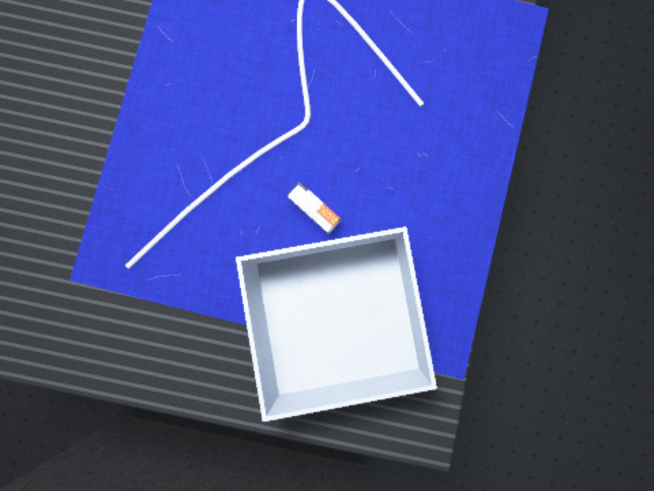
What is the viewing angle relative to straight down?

Roughly 5 degrees.

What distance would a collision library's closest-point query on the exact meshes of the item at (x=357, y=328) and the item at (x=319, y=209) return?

Roughly 13 mm.

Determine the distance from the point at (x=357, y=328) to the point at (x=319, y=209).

Roughly 127 mm.

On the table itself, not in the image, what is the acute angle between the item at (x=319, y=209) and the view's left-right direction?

Roughly 42 degrees.

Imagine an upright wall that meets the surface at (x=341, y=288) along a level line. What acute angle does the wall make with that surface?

Roughly 90 degrees.

